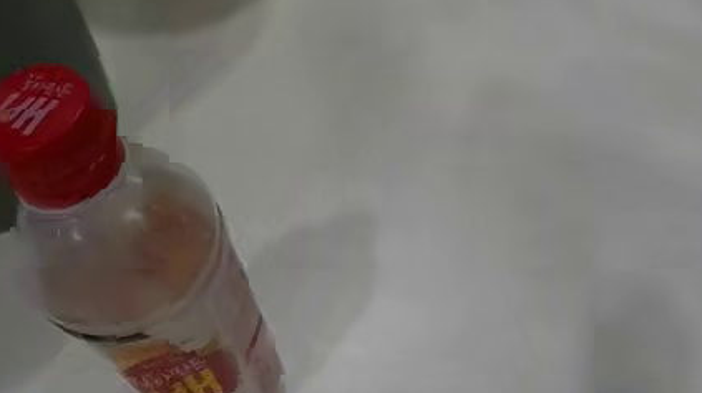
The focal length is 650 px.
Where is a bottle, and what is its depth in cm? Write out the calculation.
Position in the image: (140, 259)
Endpoints: (34, 293), (220, 215)
Size in pixels = sqrt((220 - 34)^2 + (293 - 215)^2) = 202 px
Actual size ≈ 6.3 cm
Depth = focal length * actual size / size in pixels = 650 * 6.3 / 202 = 20.3 cm
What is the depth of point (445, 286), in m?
0.368
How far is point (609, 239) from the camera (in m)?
0.377
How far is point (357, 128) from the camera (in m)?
0.428
